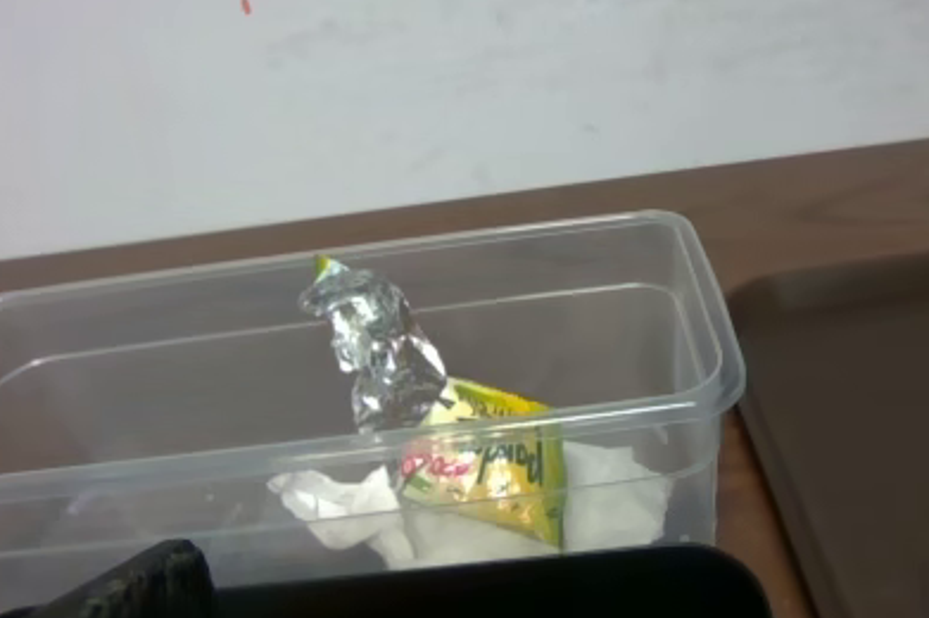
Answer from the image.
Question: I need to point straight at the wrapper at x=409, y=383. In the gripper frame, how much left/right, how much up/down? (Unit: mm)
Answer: It's 69mm left and 97mm down in the gripper's frame.

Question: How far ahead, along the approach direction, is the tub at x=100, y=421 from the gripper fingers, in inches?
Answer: About 9.4in, forward only.

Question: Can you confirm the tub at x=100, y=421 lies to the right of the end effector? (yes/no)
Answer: no

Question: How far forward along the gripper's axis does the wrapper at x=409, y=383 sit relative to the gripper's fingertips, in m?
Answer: About 0.199m along the axis.

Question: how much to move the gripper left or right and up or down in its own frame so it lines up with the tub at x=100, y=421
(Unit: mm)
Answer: Aligning the claw with the tub at x=100, y=421 in the end effector's frame takes 233mm left and 144mm down.

